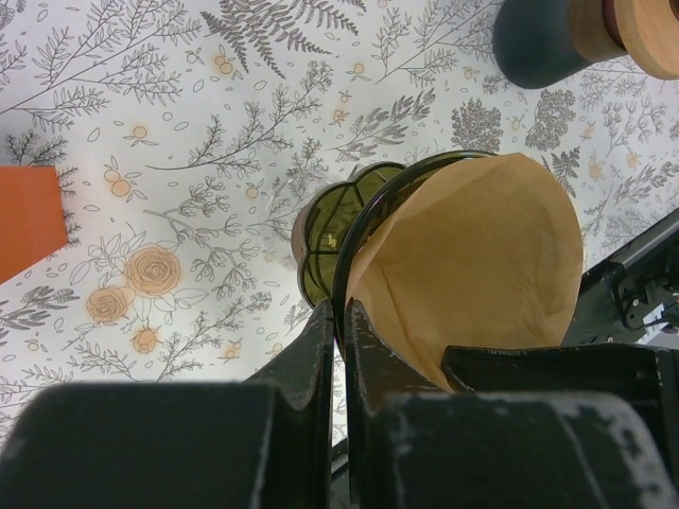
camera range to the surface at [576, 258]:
17.5 centimeters
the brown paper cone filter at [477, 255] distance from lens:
19.4 centimeters
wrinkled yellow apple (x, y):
no wrinkled yellow apple visible
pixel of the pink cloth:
no pink cloth visible
